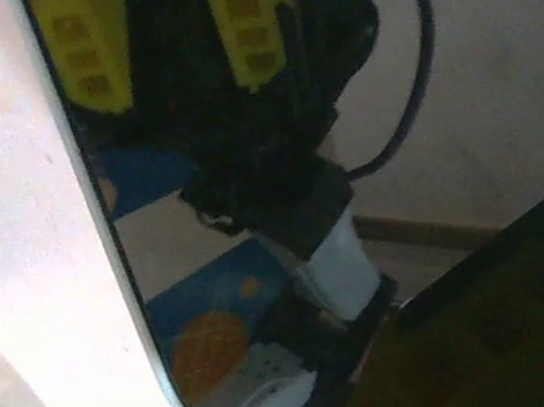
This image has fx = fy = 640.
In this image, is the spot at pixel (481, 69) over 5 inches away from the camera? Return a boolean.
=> False
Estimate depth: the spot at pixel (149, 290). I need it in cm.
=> Approx. 10.2 centimeters.
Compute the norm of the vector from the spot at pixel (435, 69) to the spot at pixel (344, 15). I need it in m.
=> Approx. 0.011 meters.
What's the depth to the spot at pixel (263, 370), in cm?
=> Approx. 9.1 centimeters.
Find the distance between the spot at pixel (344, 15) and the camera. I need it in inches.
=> Approx. 2.7 inches.
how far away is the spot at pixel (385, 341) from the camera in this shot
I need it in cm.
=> Approx. 7.8 centimeters.
